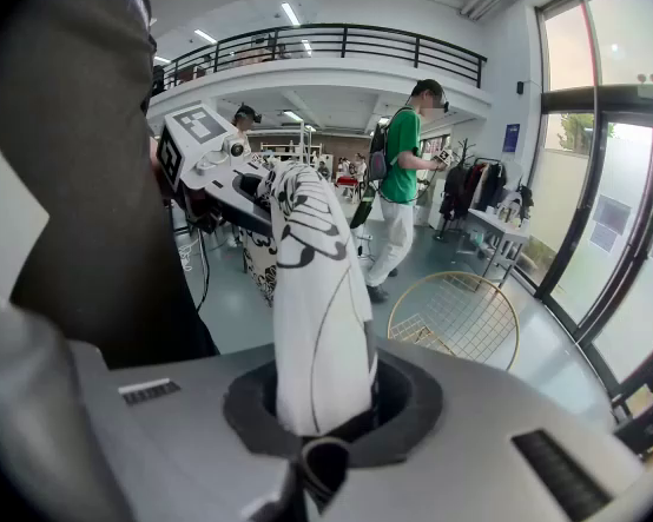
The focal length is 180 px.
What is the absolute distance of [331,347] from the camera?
6.9 cm

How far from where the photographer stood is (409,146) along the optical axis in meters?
0.96

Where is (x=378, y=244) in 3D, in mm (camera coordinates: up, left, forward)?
(253, -820, 2699)

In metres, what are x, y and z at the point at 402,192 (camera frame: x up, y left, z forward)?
(0.486, -0.543, 1.151)

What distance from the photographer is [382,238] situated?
2918 millimetres

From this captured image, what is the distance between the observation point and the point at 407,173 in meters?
1.09

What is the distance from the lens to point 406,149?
98.0 cm

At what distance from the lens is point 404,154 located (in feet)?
3.26

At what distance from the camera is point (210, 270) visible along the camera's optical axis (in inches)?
73.35

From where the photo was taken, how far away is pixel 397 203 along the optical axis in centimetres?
119.8

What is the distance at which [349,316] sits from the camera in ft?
0.23

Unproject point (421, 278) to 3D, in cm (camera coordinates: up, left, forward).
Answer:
(-22.2, -112.2, 195.5)
